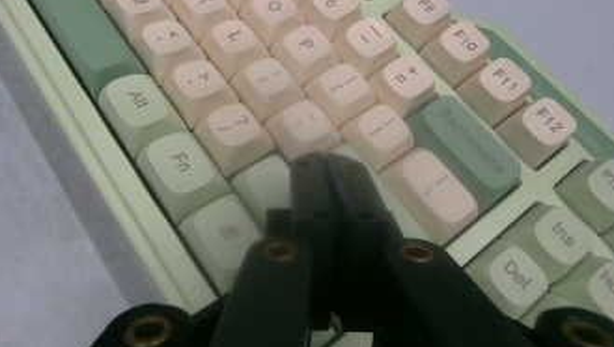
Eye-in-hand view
Operator: How far is the spot at pixel <418, 10> to the spot at pixel <10, 193> in mm? No need to be exact.
Robot: 147mm.
Operator: Verify: the spot at pixel <418, 10> has smaller depth from the camera than the spot at pixel <12, 346>.
Robot: No.
Operator: Which sits in front relative to the camera, the spot at pixel <327, 280> or the spot at pixel <81, 170>?
Robot: The spot at pixel <327, 280>.
Operator: What's the distance to the spot at pixel <191, 133> from the camera position in mm? No need to be exact.
Robot: 116mm.
Operator: How far away from the viewer does the spot at pixel <10, 193> sit in mm? No need to be exact.
Robot: 120mm.
Operator: How much distance lies between the spot at pixel <191, 133> and the spot at pixel <81, 170>, point to point in mm? No need to be exact.
Robot: 43mm.
